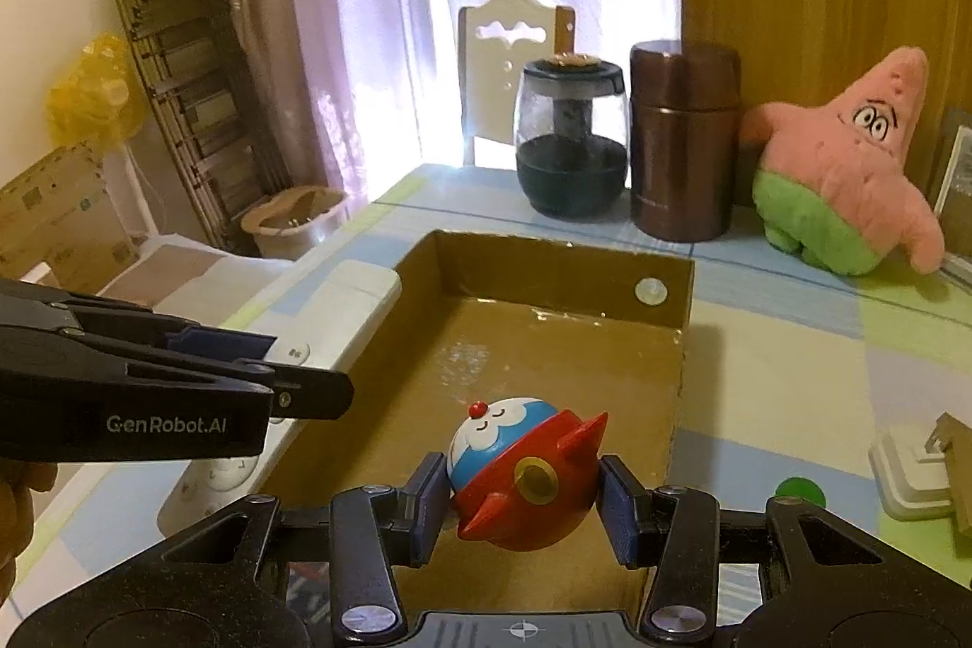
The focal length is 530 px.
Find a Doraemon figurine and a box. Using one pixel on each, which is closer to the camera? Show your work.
Doraemon figurine: pixel (522, 467), depth ≈ 11.9 cm
Box: pixel (490, 317), depth ≈ 43.4 cm
Comparison: 11.9 < 43.4
Closer: Doraemon figurine
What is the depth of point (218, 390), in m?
0.11
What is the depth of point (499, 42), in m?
1.17
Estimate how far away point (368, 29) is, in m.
1.46
